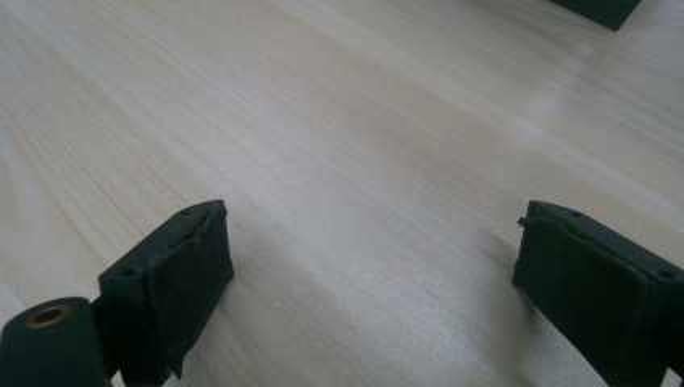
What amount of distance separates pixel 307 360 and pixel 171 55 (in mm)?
129

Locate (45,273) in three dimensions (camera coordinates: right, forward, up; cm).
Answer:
(-8.7, 10.2, -2.3)

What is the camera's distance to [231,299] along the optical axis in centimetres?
9.9

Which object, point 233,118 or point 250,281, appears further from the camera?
point 233,118

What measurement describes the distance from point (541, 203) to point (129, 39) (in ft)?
0.549

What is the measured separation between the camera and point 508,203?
0.372ft

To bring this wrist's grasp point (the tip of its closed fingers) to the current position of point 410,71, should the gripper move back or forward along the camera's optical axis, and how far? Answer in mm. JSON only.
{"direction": "forward", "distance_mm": 28}

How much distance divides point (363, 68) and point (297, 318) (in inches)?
3.86

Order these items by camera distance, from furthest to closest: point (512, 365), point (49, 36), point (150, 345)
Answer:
point (49, 36) → point (512, 365) → point (150, 345)

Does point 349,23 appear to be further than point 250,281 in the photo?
Yes

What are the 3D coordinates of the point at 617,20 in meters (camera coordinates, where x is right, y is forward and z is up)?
(0.117, 0.148, 0.074)

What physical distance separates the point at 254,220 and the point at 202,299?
39 millimetres

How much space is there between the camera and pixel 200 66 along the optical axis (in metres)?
0.141

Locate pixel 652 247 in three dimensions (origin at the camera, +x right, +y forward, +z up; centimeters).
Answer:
(9.6, 10.7, -1.7)

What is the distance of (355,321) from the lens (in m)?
0.096

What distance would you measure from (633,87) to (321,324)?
14.8 cm

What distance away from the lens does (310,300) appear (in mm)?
99

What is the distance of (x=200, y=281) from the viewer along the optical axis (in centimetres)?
7.3

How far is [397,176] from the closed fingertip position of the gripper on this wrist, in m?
0.017

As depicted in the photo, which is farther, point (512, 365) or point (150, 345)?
point (512, 365)

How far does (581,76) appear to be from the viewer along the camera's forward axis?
0.139m

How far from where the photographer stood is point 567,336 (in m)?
0.072

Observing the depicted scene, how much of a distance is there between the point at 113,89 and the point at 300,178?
0.279 feet

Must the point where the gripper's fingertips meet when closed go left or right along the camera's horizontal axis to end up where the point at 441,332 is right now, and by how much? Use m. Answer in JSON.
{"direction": "right", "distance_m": 0.018}

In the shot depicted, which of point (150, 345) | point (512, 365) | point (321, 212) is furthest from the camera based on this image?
point (321, 212)

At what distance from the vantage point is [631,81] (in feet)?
0.453

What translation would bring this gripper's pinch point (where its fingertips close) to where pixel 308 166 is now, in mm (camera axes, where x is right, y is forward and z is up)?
(-20, 7, 16)
